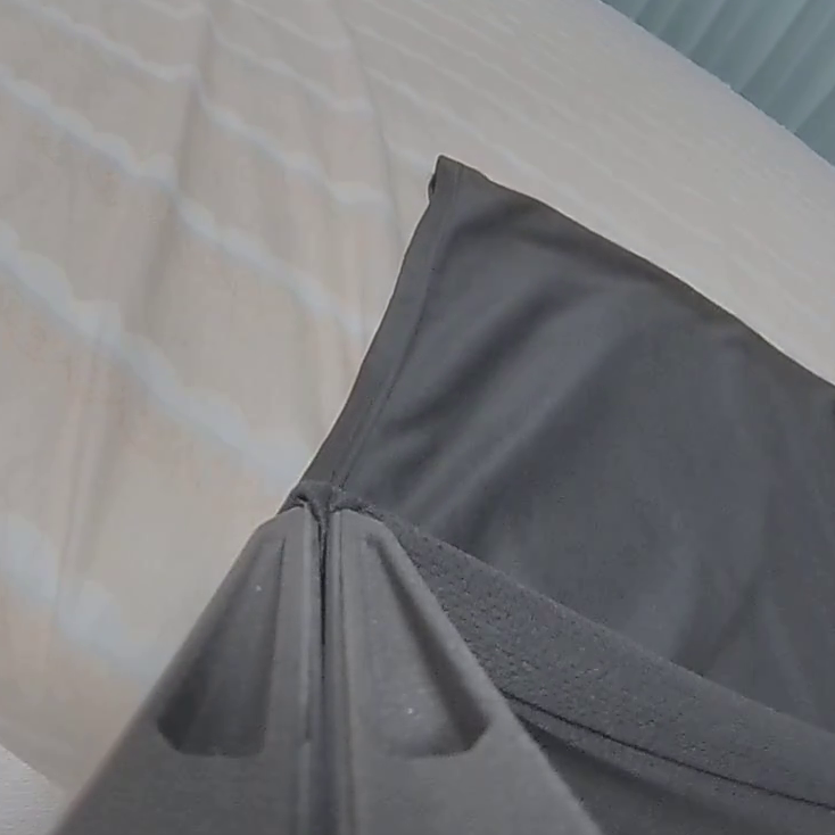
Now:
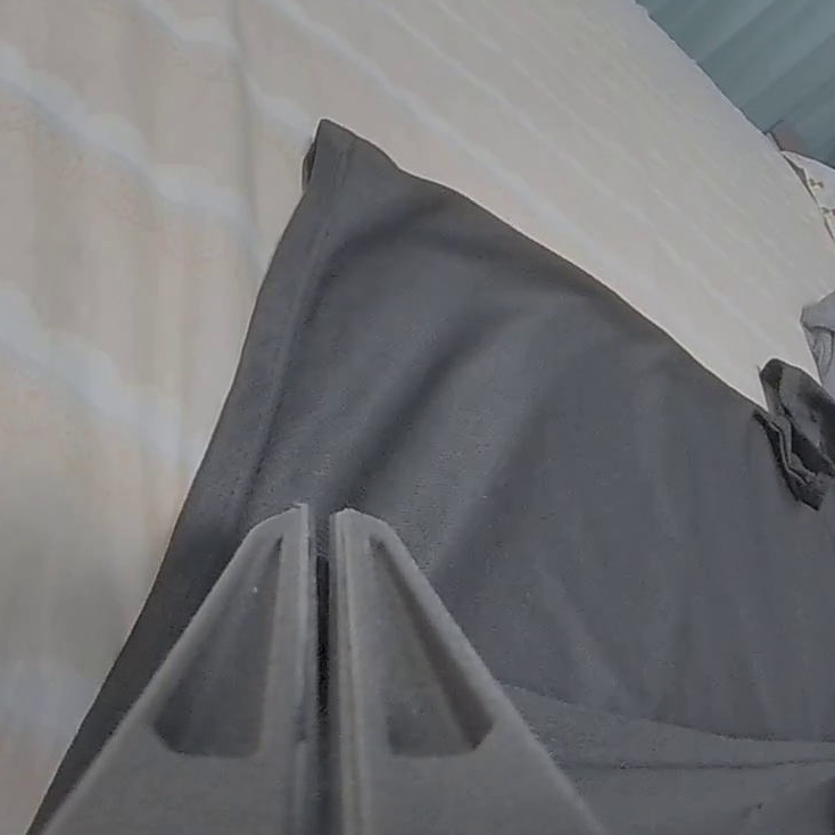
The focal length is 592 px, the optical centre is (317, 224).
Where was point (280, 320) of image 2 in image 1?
[421, 266]
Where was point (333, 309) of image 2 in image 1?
[456, 265]
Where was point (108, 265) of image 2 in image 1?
[309, 230]
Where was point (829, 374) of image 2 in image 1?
out of view
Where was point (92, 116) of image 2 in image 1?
[289, 151]
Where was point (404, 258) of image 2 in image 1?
[505, 242]
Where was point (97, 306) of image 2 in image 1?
[305, 250]
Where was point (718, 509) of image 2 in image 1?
[803, 460]
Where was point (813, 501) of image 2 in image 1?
out of view
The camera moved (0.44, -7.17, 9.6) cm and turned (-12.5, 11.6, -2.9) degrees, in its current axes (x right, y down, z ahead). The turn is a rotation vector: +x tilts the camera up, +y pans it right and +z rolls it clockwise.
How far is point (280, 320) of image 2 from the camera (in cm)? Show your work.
In image 1: (421, 266)
Lens distortion: small
Without the rotation = (421, 266) rotated by (12.5, -11.6, 2.9) degrees = (301, 138)
Disparity in y = 138 - 320 = -182 px
Pixels from centre = 138 - 224 = -86 px
Depth = (focal length * move down - pixels from centre * move ahead) / disparity = (592 * (-7.17) - (-86) * 9.6) / (-182) = (-4244.64 - (-825.6)) / (-182) = -3419.04 / (-182) = 18.8 cm
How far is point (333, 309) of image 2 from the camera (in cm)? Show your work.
In image 1: (456, 265)
Lens distortion: small
Without the rotation = (456, 265) rotated by (12.5, -11.6, 2.9) degrees = (335, 139)
Disparity in y = 139 - 309 = -170 px
Pixels from centre = 139 - 224 = -85 px
Depth = (focal length * move down - pixels from centre * move ahead) / disparity = (592 * (-7.17) - (-85) * 9.6) / (-170) = (-4244.64 - (-816)) / (-170) = -3428.64 / (-170) = 20.2 cm
